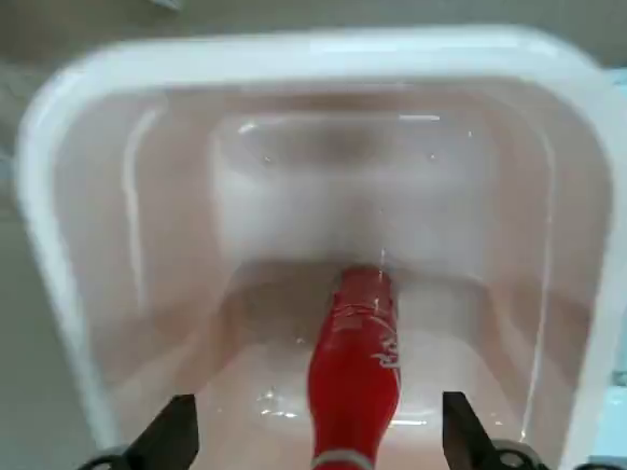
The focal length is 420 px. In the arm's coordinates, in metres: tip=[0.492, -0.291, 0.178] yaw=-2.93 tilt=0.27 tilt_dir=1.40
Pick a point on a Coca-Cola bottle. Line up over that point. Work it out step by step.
Coca-Cola bottle: at (353, 361)
Going straight down, the gripper lands at: (357, 246)
Offset right in the picture ≈ 0.007 m
Offset up in the picture ≈ -0.025 m
Picture right, in the arm's axes = (cos(yaw), sin(yaw)) = (cos(-2.93), sin(-2.93)) = (-0.978, -0.210)
Picture up, in the arm's axes = (-sin(yaw), cos(yaw)) = (0.210, -0.978)
Move = offset right * picture right + offset up * picture up = 0.007 * (-0.978, -0.210) + (-0.025) * (0.210, -0.978) = (-0.012, 0.023) m
New position = tip + move = (0.492, -0.291) + (-0.012, 0.023) = (0.480, -0.268) m
Length of the move = sqrt((-0.012)^2 + 0.023^2) = 0.026 m
Lined up already (within 0.02 m)? 0.026 >= 0.02, so no
